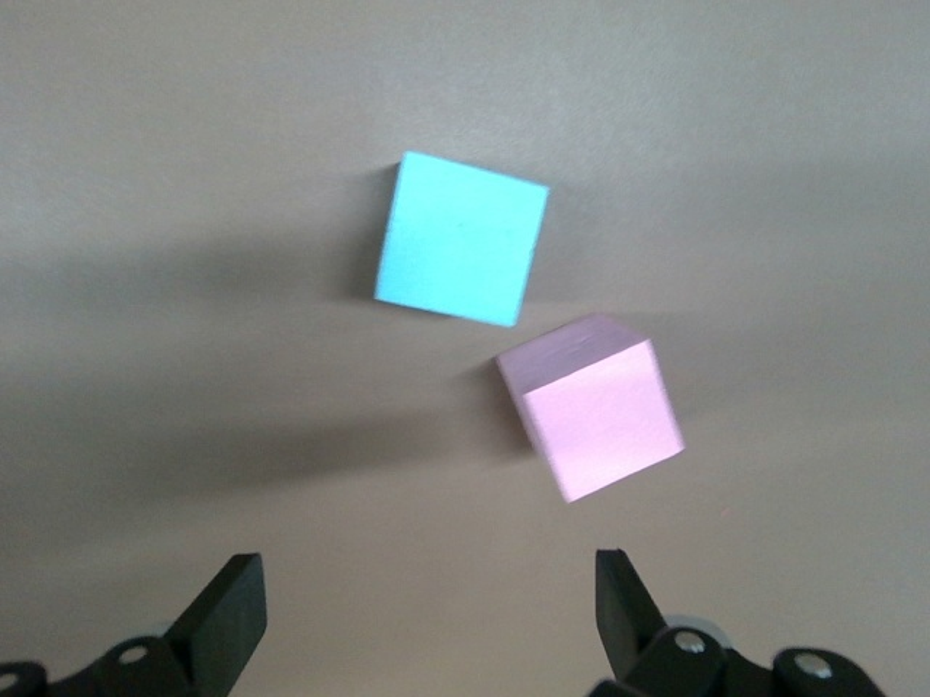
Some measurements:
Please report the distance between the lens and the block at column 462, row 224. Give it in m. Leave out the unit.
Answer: 0.222
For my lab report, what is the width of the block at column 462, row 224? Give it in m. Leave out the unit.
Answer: 0.059
